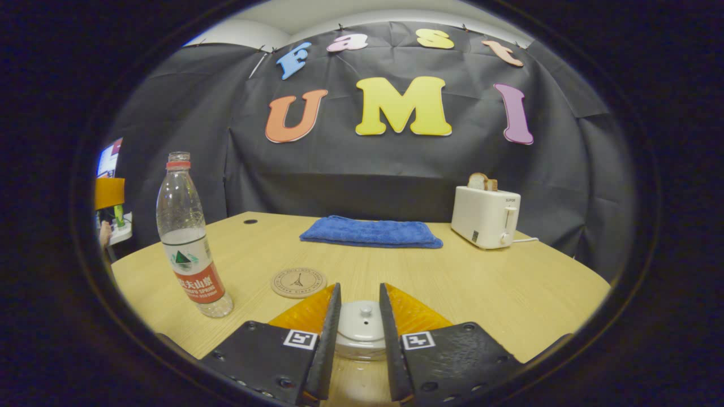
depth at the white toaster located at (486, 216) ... 39.3cm
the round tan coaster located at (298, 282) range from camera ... 27.2cm
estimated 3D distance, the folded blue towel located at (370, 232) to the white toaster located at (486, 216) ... 31.5cm
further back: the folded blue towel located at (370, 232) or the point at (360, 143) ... the point at (360, 143)
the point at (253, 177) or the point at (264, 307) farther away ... the point at (253, 177)
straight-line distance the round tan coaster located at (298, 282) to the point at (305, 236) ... 21.5cm
